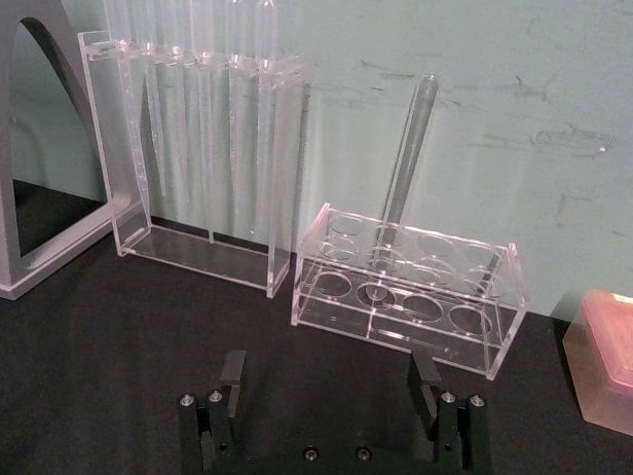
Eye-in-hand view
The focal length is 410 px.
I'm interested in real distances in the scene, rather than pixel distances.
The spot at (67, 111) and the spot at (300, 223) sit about 0.265 m from each other.
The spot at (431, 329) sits 0.316 m from the camera.
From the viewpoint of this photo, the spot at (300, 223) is 0.385 m away.
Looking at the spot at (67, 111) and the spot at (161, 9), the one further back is the spot at (67, 111).
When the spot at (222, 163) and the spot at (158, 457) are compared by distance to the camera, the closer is the spot at (158, 457).
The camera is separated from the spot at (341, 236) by 0.364 m.
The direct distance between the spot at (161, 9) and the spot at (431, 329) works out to 0.302 m.
